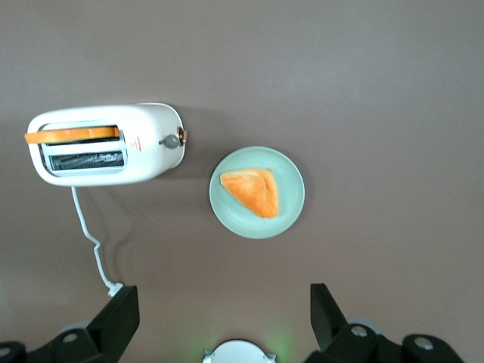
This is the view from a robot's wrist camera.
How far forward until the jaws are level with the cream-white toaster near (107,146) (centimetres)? Approx. 32.0 cm
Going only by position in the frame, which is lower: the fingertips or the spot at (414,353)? The spot at (414,353)
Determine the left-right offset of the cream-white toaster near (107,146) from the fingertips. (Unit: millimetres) Left by 213 mm
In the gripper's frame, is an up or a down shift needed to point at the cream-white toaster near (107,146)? Up
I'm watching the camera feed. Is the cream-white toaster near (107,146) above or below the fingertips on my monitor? Above
